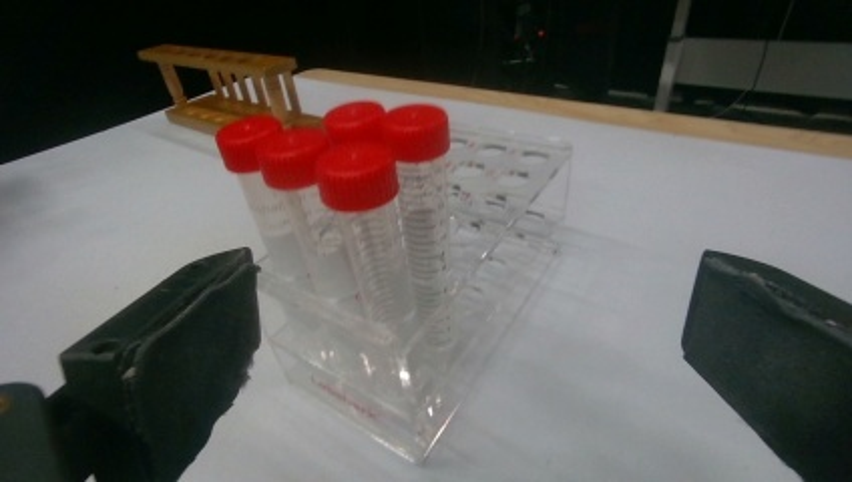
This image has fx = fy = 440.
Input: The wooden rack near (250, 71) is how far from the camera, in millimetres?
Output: 387
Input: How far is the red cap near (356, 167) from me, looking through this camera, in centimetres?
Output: 11.3
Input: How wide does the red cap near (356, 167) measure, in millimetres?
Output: 21
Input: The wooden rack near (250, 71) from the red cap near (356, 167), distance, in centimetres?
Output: 33.4
